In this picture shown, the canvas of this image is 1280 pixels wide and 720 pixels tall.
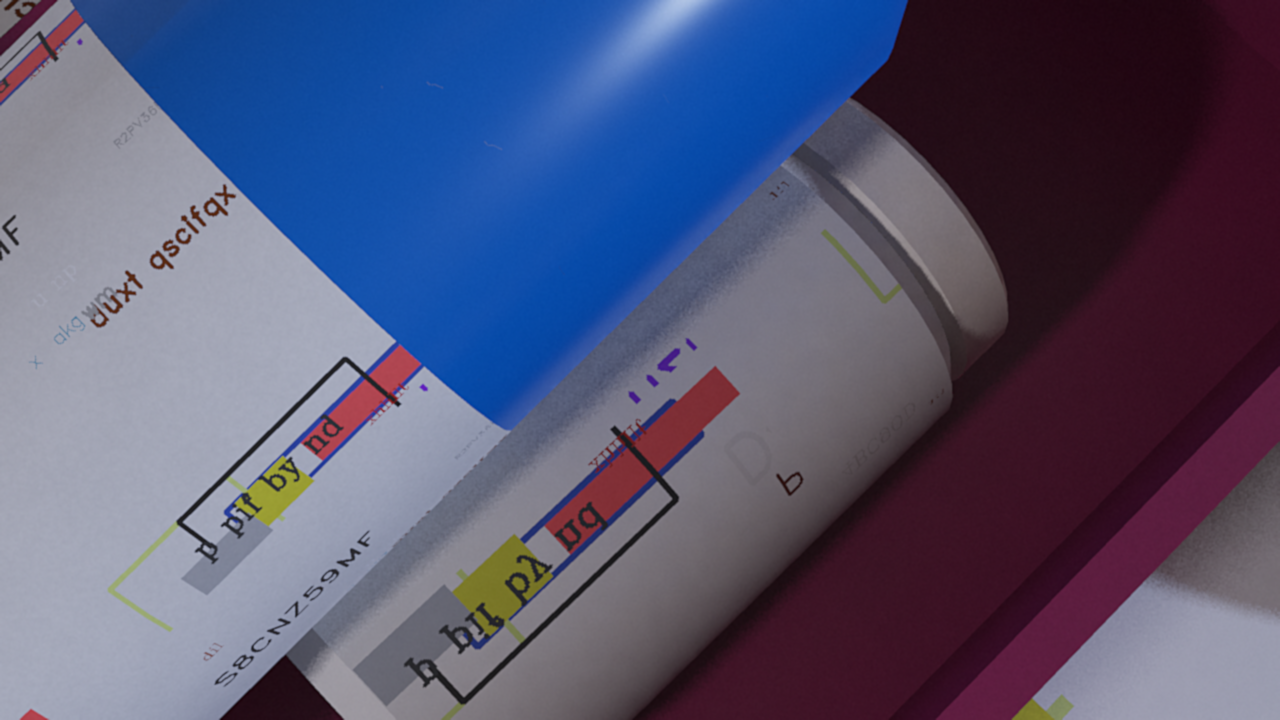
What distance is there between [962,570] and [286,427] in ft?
0.579

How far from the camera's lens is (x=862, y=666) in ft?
1.180

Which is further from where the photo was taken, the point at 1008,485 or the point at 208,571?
the point at 1008,485

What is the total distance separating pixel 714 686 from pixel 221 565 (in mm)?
146

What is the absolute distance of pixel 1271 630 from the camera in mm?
365

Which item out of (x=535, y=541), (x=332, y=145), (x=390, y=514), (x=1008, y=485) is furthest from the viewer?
(x=1008, y=485)

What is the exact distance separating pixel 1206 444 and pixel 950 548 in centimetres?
11.8

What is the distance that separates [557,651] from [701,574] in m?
0.028

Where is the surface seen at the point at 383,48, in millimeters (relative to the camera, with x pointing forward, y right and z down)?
(223, -31, -38)

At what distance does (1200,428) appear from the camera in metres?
0.291

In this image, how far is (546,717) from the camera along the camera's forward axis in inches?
11.71

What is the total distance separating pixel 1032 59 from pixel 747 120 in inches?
6.73

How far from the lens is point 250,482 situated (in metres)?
0.231

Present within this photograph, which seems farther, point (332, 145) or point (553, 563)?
point (553, 563)

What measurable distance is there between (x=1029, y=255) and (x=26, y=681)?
0.754 feet

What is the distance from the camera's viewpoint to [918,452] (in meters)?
0.372

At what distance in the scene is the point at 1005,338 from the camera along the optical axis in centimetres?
37.9

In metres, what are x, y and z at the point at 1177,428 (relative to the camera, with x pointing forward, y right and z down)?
(0.359, 0.105, 0.013)

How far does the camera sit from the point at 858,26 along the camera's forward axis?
246 mm

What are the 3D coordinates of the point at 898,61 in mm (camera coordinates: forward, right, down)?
(396, 56, -65)

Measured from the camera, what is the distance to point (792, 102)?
24.8cm

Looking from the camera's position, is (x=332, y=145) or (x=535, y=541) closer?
(x=332, y=145)

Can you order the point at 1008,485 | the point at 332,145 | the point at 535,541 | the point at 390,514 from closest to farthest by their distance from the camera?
1. the point at 332,145
2. the point at 390,514
3. the point at 535,541
4. the point at 1008,485
